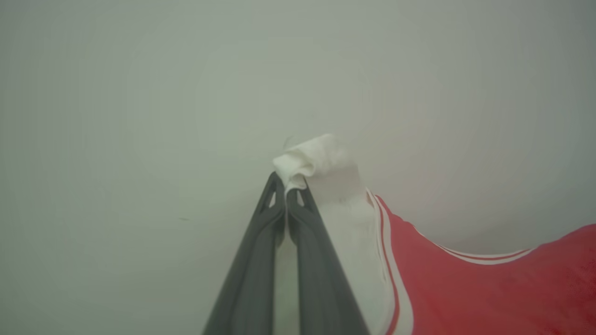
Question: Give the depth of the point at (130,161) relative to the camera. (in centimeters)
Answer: 24 centimeters.

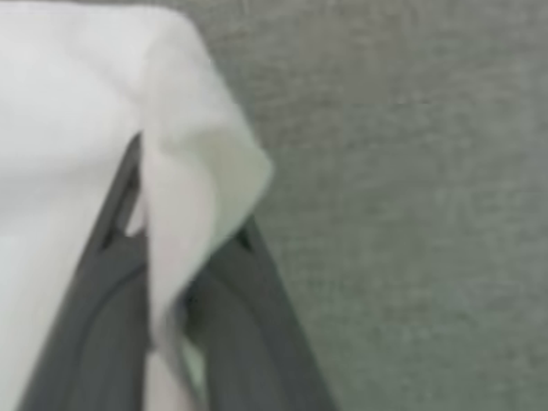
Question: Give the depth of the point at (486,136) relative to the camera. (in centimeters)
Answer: 14 centimeters.

